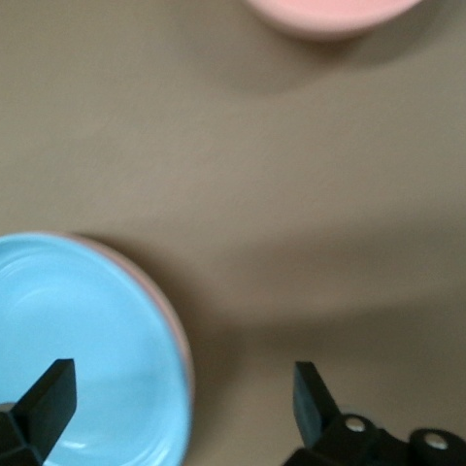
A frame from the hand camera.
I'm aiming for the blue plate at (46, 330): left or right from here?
left

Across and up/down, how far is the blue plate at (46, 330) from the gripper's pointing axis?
4.3 inches to the left, 0.9 inches down

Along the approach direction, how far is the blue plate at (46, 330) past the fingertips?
4.1 inches

